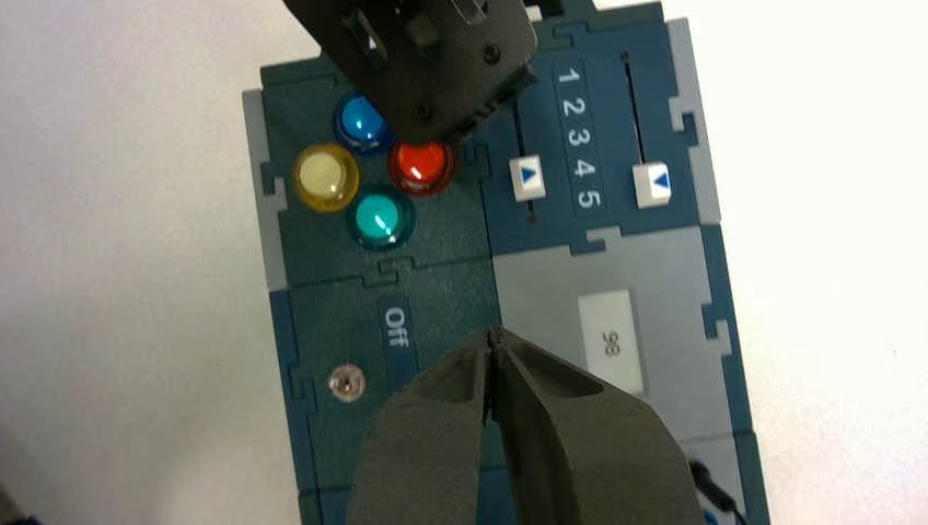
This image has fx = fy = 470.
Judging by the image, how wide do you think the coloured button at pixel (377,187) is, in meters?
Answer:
0.030 m
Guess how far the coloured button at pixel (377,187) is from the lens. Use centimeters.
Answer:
22.1 cm
